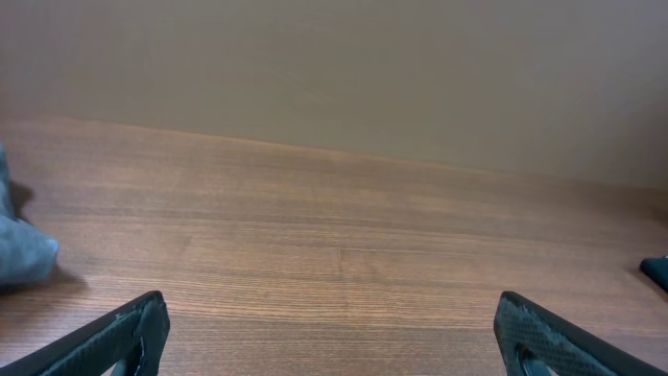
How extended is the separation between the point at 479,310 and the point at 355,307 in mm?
131

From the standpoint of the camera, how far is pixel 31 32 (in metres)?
0.48

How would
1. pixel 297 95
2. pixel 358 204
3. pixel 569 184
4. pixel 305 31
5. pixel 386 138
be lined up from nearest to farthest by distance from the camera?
pixel 358 204, pixel 305 31, pixel 297 95, pixel 386 138, pixel 569 184

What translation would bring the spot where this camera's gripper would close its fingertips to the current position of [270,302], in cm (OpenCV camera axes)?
(-5.7, 6.9, 21.1)

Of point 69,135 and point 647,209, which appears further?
point 647,209

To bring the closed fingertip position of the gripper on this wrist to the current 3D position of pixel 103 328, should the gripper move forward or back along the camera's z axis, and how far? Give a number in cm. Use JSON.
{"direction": "back", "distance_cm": 2.5}

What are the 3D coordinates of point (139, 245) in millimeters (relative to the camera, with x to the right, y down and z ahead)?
(-195, 57, 336)

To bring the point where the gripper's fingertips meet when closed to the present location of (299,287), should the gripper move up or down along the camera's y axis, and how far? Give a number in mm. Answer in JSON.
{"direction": "down", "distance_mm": 62}

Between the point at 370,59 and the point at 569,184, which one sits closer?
the point at 370,59

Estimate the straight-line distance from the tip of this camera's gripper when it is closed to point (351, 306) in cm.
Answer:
23.7

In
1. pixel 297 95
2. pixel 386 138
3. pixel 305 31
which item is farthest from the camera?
pixel 386 138

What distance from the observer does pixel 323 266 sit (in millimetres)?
358

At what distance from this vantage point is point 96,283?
0.950ft

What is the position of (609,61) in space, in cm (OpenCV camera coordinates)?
(47.7, -22.2, 58.2)

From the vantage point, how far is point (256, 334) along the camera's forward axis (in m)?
0.28

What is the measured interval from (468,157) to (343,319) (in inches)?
18.58

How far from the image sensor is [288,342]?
0.28m

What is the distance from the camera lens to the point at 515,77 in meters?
0.58

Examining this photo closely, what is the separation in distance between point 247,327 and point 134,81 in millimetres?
449

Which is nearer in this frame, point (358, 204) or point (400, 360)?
point (400, 360)

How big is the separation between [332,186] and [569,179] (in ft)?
1.78

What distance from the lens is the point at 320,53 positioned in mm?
532

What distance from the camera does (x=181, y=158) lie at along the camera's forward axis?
0.50m

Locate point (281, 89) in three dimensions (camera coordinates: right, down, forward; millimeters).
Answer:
(-88, -164, 556)

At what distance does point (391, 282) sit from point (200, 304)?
0.19 m

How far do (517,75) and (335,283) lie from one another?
1.610ft

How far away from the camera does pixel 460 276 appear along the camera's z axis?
384 millimetres
